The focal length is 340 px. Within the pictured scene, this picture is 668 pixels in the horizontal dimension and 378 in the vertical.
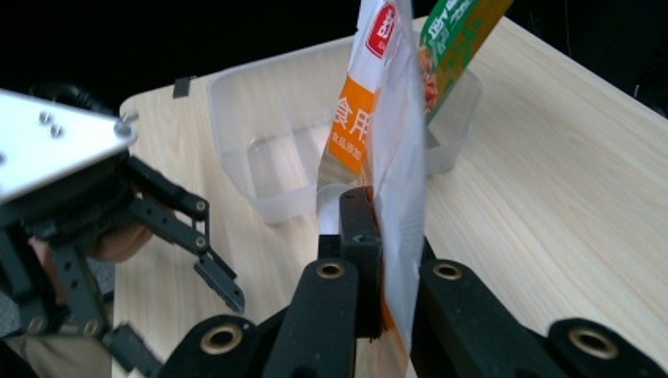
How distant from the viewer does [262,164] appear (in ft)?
1.270

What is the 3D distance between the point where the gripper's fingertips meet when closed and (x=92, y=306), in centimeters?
15.0

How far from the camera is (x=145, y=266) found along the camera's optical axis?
31.7 cm

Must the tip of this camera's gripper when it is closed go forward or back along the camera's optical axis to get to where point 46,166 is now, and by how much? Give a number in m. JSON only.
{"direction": "forward", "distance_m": 0.028}

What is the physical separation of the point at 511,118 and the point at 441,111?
0.323 ft

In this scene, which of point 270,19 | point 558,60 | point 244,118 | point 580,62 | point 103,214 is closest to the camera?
point 103,214

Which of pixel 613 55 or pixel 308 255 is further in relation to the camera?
pixel 613 55

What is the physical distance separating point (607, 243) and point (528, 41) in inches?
13.32

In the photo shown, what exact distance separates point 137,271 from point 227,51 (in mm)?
787

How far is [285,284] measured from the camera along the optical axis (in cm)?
29.8

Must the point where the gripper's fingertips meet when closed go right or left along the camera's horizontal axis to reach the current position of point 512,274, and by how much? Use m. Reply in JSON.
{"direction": "right", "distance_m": 0.142}

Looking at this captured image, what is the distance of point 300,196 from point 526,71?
368 mm

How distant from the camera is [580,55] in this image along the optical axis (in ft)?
4.030

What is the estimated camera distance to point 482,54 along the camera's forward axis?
1.603 feet

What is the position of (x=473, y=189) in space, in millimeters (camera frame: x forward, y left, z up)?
(343, -142, 0)

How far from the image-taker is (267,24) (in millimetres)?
925

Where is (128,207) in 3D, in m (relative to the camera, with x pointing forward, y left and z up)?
(0.194, 0.117, -0.010)

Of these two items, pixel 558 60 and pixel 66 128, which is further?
pixel 558 60

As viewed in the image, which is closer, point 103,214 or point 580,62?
point 103,214

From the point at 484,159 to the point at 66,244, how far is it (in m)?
0.361

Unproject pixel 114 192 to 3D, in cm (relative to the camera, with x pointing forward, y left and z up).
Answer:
(19.0, 12.2, -0.2)

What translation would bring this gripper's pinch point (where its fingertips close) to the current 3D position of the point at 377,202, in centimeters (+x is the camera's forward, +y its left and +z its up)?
(-2.4, -0.2, 0.5)

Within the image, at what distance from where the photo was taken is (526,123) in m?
0.395

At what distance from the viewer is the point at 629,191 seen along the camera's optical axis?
0.326 metres

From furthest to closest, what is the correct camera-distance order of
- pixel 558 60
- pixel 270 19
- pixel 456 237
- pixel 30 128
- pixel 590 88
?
pixel 270 19 > pixel 558 60 > pixel 590 88 > pixel 456 237 > pixel 30 128

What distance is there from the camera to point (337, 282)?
68 mm

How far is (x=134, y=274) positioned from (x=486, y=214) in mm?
333
